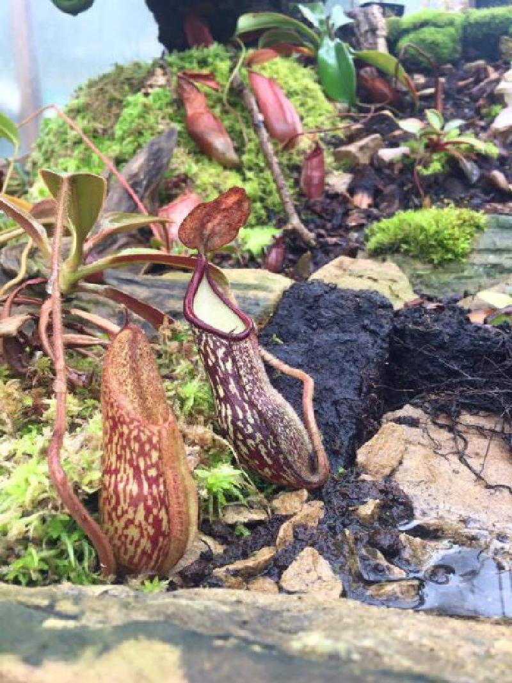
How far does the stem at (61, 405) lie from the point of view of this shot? Depth: 33.7 cm.
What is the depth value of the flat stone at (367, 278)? 67.2 cm, roughly.
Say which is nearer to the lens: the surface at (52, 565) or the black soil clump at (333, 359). The surface at (52, 565) is nearer.
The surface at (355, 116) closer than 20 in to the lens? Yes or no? No.
